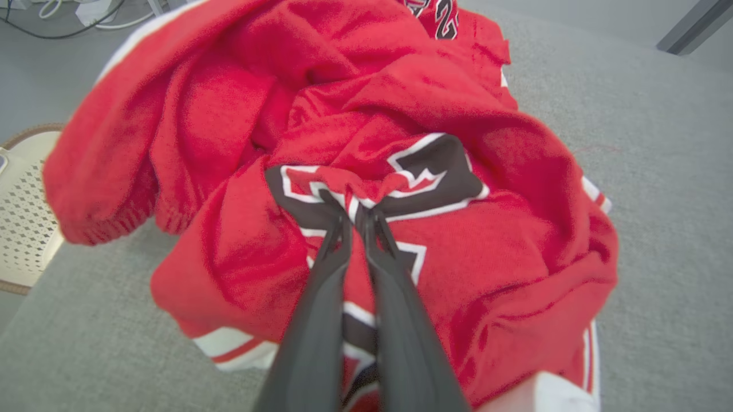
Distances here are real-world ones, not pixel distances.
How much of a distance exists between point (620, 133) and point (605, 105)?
3.1 centimetres

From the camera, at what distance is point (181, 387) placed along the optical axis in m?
0.119

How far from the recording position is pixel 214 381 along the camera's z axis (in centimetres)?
12.1

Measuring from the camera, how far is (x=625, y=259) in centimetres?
14.5

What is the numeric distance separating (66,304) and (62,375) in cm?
3.6

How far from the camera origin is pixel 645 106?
21.1 cm

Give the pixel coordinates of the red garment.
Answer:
(228, 143)

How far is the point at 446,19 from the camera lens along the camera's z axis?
0.175 metres

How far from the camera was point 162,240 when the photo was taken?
0.154m

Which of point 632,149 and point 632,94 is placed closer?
point 632,149

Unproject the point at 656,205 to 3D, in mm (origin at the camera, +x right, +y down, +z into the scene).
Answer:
(177, 4, 162)

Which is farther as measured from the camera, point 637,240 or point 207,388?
point 637,240

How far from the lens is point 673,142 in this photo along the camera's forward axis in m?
0.191

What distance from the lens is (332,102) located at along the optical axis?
0.127 meters

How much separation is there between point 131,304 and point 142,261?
2.3cm

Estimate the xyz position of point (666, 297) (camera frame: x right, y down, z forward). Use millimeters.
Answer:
(154, 51, 135)
